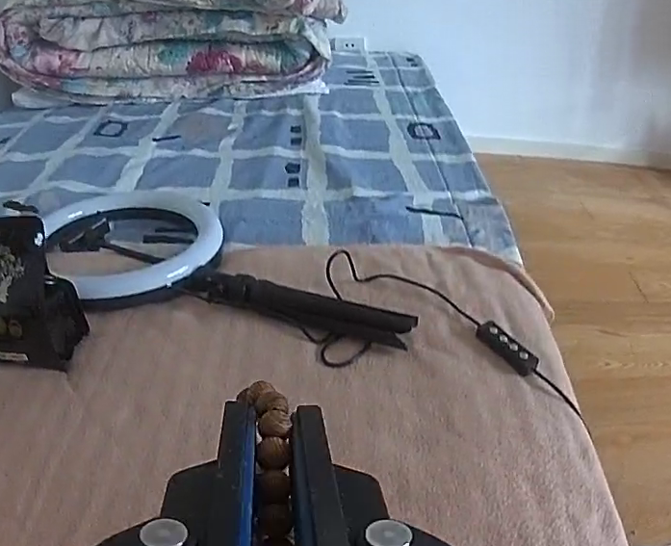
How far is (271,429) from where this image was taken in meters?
0.116

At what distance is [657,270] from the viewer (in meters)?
1.284

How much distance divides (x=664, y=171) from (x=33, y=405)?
76.83 inches

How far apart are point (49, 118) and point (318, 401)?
935mm

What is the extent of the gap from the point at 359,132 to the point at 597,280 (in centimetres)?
63.5

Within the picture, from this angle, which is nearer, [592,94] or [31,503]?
[31,503]

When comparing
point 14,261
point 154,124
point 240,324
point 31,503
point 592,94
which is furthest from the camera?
point 592,94

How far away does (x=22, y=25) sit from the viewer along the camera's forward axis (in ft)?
3.404

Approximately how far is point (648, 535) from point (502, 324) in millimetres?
459

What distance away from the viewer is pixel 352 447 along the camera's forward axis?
456 millimetres

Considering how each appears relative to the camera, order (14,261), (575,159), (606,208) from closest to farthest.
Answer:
1. (14,261)
2. (606,208)
3. (575,159)

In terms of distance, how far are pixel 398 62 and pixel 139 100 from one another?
68.1cm

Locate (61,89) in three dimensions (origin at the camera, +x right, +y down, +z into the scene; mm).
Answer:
(-579, -397, 1128)

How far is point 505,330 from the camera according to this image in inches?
22.94

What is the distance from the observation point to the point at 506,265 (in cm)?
67.3

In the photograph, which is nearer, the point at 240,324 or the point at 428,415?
the point at 428,415

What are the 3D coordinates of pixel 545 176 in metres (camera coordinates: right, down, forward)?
(0.629, -0.280, 1.674)

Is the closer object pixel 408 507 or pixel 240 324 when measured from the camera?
pixel 408 507

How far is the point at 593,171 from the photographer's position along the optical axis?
1.720 m

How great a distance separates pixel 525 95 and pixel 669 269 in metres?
0.693

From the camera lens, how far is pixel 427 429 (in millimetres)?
473

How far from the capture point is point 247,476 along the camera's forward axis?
0.094 metres

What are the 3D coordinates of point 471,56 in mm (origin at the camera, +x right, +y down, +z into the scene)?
(406, -620, 1610)
